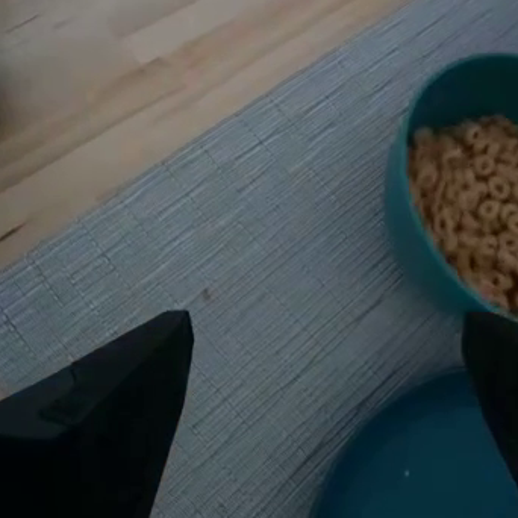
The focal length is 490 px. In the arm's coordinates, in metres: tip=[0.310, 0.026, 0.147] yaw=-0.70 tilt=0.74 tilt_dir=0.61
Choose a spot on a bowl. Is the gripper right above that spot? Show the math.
Bowl: at (508, 85)
Where the gripper would land: (245, 391)
Gap right in the picture ≈ 0.124 m
Gap up in the picture ≈ 0.150 m
Picture right, in the arm's axes = (cos(yaw), sin(yaw)) = (cos(-0.70), sin(-0.70)) = (0.765, -0.644)
Picture up, in the arm's axes = (-sin(yaw), cos(yaw)) = (0.644, 0.765)
Move = gap right × picture right + gap up × picture up = 0.124 × (0.765, -0.644) + 0.150 × (0.644, 0.765) = (0.191, 0.035) m
New position = tip + move = (0.310, 0.026) + (0.191, 0.035) = (0.501, 0.061) m
Length of the move = √(0.191² + 0.035²) = 0.194 m
Lined up (within 0.02 m)? 0.194 ≥ 0.02, so no
